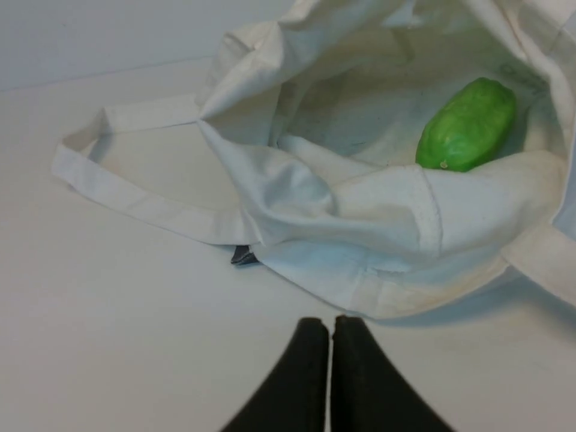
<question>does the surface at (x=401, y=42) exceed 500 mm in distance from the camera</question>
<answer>No.</answer>
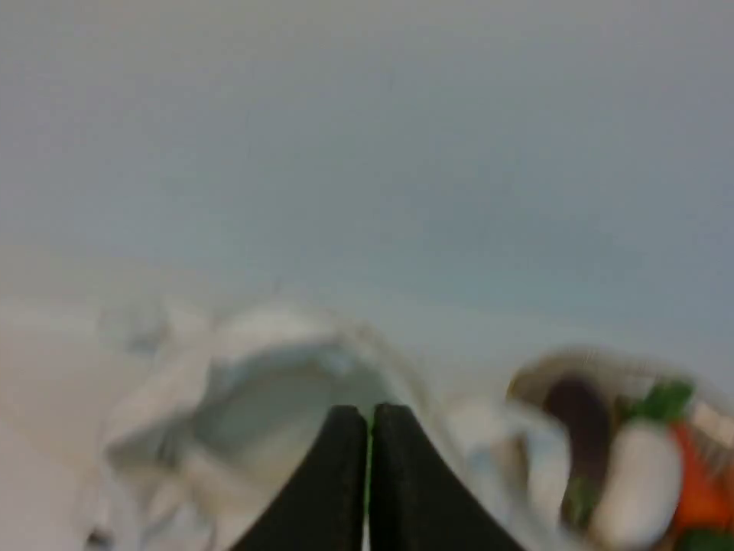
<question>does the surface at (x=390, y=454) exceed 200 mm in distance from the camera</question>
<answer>No.</answer>
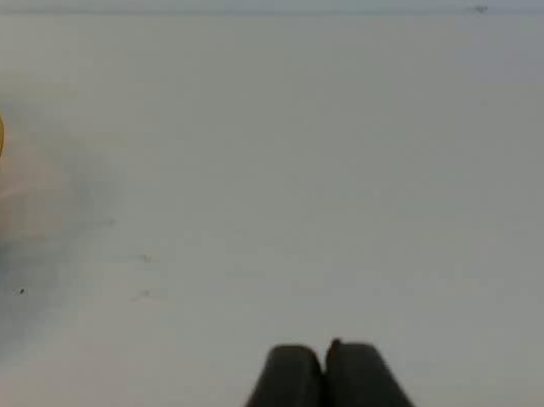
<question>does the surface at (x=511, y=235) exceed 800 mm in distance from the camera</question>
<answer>No.</answer>
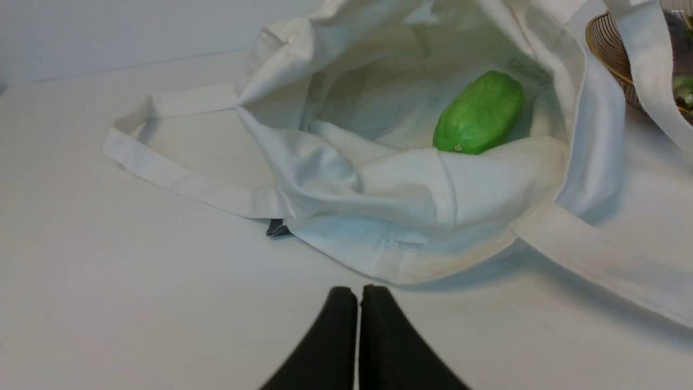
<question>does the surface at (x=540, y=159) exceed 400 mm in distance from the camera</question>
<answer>No.</answer>
